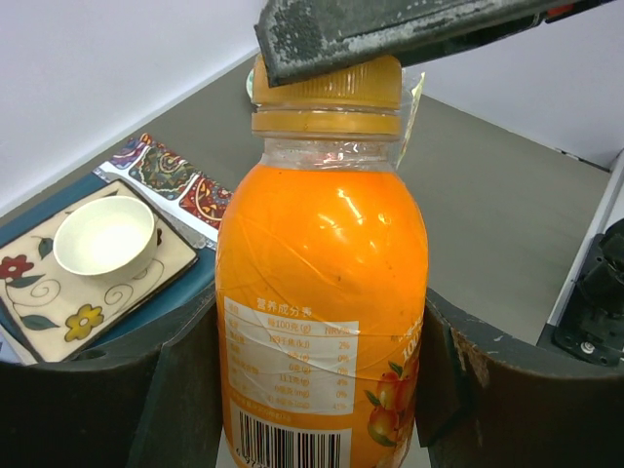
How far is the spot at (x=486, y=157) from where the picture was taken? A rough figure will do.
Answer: 638 mm.
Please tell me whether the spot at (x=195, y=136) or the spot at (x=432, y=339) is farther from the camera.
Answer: The spot at (x=195, y=136).
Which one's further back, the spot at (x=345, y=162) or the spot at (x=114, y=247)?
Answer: The spot at (x=114, y=247).
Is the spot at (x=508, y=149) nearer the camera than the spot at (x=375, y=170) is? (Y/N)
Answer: N.
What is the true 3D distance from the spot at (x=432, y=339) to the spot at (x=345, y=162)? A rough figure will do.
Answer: 53 mm.
